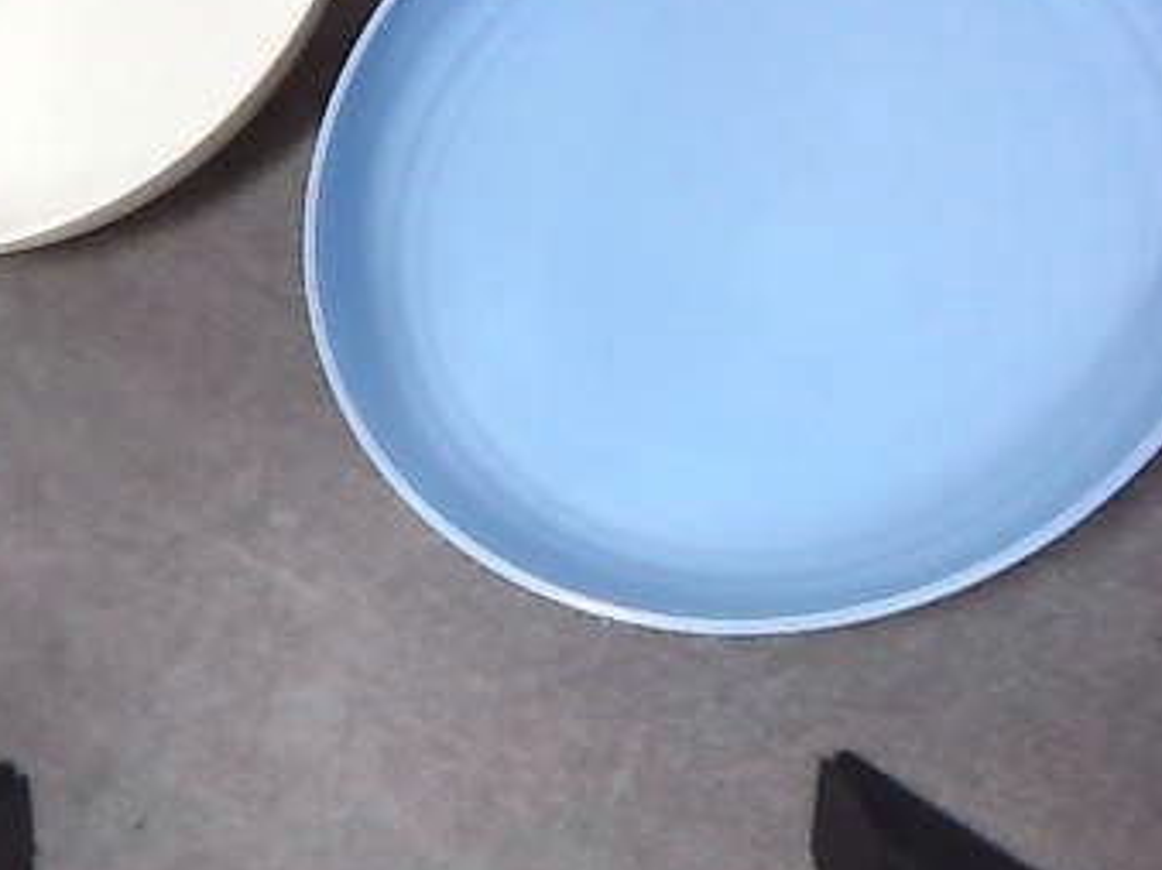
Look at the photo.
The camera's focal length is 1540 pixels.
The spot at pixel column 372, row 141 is 1.8 centimeters above the table.
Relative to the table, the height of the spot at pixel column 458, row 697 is 0.0 centimeters.
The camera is 32.3 centimeters above the table.
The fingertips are 20.3 centimeters off the table.
